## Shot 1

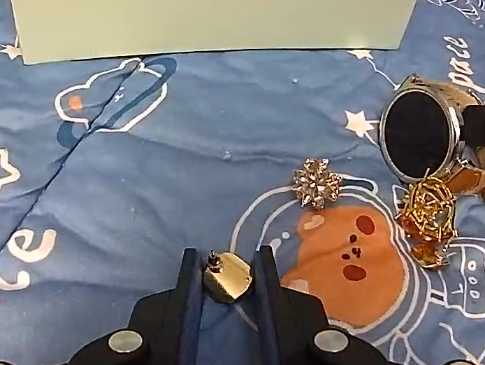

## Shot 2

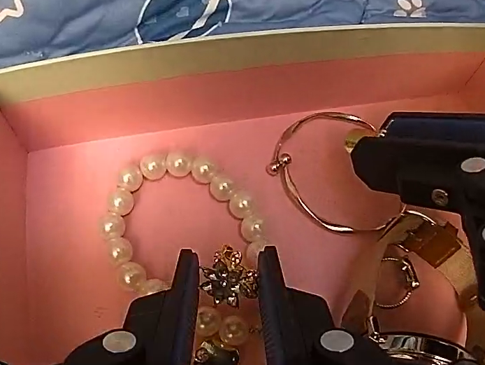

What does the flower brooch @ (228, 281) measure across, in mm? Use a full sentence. A grasp on the flower brooch @ (228, 281) requires a jaw opening of about 16 mm.
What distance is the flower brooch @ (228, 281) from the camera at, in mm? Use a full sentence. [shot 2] Relative to the camera, the flower brooch @ (228, 281) sits at a depth of 136 mm.
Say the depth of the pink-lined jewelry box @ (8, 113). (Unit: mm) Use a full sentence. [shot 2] The picture puts the pink-lined jewelry box @ (8, 113) at a depth of 131 mm.
